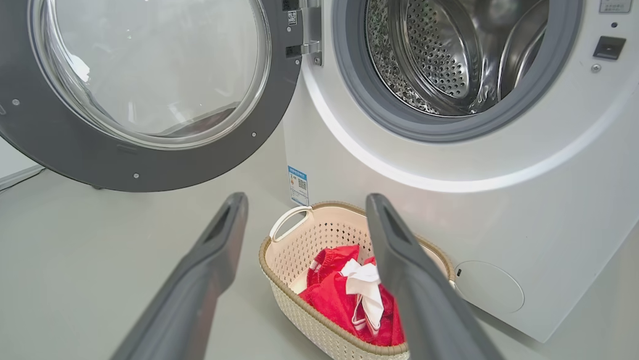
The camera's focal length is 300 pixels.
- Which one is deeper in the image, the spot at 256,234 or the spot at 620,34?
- The spot at 256,234.
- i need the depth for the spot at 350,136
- 58.4 centimetres.
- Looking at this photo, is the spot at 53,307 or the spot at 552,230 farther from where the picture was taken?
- The spot at 53,307.
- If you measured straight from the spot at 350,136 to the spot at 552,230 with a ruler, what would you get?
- 33.1 centimetres.
